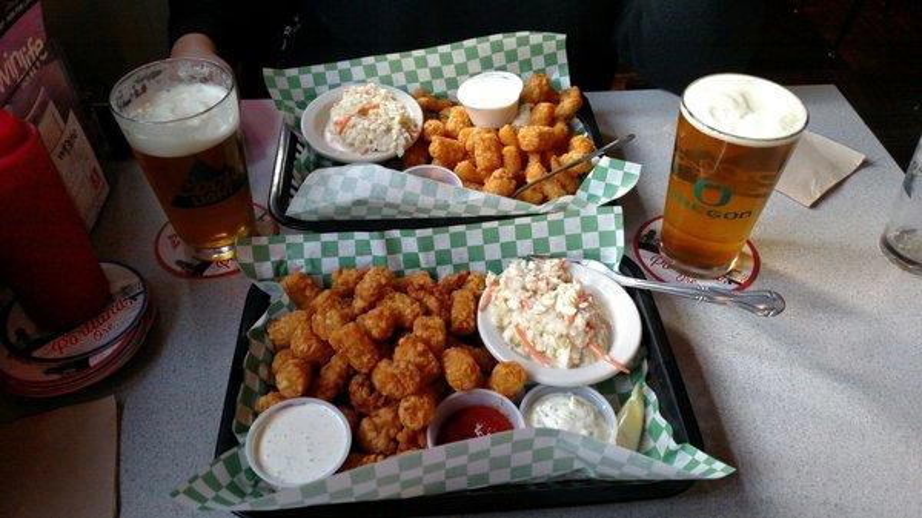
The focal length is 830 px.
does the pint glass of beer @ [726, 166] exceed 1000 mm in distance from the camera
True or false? false
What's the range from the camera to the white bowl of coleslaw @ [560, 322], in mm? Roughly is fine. 574 mm
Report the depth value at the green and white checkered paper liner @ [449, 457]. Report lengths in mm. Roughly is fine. 474 mm
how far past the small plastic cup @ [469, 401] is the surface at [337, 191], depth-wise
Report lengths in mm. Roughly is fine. 129 mm
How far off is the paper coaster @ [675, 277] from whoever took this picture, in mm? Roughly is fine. 659 mm
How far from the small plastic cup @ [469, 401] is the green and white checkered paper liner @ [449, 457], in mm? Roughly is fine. 82 mm
